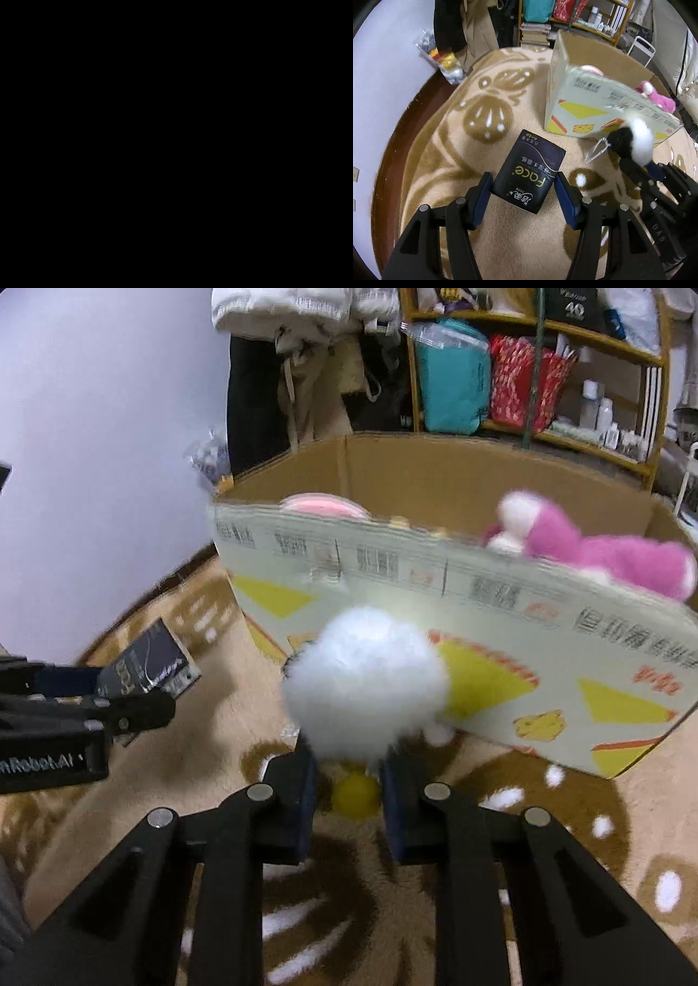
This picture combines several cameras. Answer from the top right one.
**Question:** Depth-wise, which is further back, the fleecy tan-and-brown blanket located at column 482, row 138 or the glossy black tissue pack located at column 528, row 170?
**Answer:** The fleecy tan-and-brown blanket sits farther back.

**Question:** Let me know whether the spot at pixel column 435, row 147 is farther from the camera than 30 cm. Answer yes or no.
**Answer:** No

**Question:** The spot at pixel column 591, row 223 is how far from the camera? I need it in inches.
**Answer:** I'd estimate 2.2 in.

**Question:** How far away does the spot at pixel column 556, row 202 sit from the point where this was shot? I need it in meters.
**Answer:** 0.154 m.

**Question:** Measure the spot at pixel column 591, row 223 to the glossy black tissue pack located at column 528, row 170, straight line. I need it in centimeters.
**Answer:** Approximately 6.5 cm.

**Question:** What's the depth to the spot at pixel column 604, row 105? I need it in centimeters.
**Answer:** Roughly 11.5 cm.

